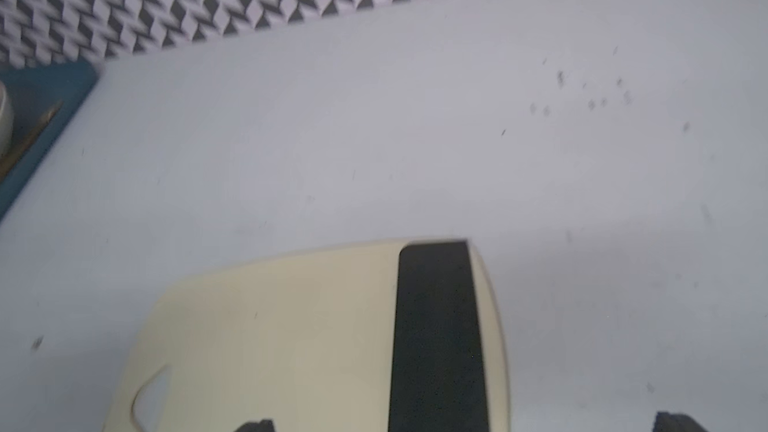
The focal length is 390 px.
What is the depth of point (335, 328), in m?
0.282
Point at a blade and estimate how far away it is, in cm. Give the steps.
Pixel: (438, 358)
Edge pixels: (389, 391), (486, 391)
Size in the image = 486 - 389 = 97 px
True size ≈ 6.1 cm
Depth = focal length × true size / size in the image = 390 × 6.1 / 97 = 24.5 cm
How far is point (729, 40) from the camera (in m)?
0.351
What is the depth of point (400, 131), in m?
0.367
